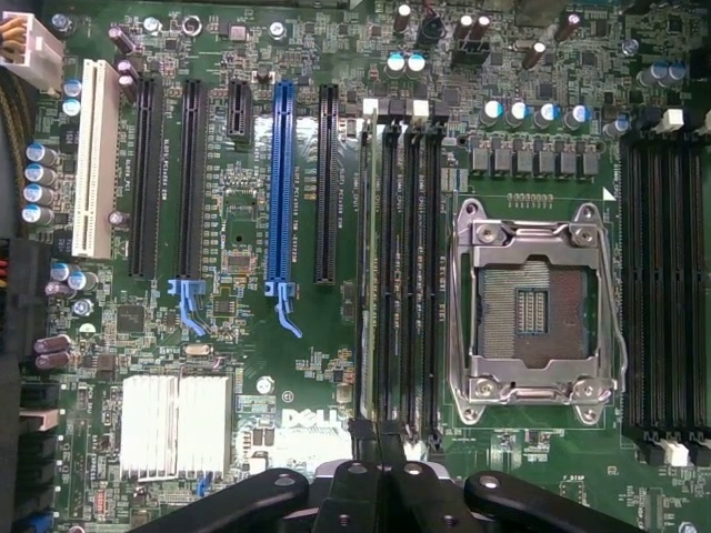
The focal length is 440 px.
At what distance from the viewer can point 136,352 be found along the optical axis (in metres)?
0.197

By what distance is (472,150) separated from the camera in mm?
205

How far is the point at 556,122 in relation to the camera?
0.209m

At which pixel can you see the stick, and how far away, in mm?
[372, 268], 201 mm

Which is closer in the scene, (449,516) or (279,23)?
(449,516)

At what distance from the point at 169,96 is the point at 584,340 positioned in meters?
0.226

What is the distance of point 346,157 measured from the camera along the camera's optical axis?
206mm

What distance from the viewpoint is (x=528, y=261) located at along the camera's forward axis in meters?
0.202

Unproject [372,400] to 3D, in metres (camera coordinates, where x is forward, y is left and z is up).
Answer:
(0.198, -0.008, -0.058)

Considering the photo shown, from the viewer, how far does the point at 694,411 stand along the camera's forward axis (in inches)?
7.91

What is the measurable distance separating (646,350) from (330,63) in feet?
0.661

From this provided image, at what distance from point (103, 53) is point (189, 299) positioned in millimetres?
126

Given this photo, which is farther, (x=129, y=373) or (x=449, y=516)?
(x=129, y=373)

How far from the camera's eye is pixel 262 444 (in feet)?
0.646

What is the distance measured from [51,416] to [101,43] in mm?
173

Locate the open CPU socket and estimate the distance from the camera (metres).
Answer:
(533, 312), 0.202 metres

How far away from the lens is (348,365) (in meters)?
0.200

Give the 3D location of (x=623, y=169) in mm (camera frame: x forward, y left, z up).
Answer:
(208, -129, 49)
